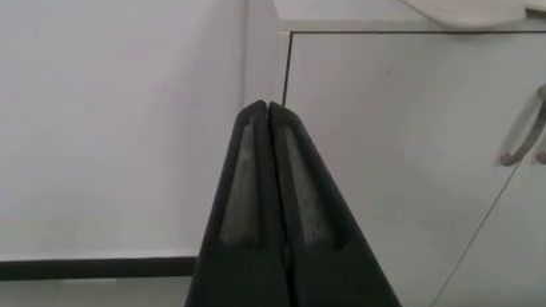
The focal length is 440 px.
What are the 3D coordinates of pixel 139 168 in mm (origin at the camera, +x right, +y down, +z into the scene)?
(-151, 17, 480)

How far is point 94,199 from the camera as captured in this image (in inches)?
20.05

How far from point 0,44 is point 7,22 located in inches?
1.01

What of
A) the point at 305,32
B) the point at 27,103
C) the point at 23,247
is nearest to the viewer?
the point at 305,32

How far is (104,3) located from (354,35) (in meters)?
0.24

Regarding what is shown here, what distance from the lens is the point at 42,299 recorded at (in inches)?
22.50

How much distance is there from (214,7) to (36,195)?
0.32 meters

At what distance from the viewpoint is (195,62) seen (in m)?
0.40

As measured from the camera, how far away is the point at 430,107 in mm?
246

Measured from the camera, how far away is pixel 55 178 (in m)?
0.48

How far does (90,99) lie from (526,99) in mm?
358

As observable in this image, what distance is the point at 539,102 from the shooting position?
0.834ft

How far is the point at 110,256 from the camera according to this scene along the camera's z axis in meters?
0.59

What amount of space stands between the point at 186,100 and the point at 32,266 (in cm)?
34.8

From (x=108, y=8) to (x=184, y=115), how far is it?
5.02 inches

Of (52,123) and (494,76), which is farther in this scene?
(52,123)

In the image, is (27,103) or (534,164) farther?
(27,103)

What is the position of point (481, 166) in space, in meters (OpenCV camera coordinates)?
(0.131, 0.008, 0.290)

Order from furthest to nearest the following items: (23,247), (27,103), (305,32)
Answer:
(23,247), (27,103), (305,32)

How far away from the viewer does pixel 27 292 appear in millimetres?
576

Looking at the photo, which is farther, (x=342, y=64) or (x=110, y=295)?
(x=110, y=295)

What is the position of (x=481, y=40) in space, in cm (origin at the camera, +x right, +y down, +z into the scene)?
(10.1, -5.5, 21.9)

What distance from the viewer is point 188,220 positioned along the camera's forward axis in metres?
0.55
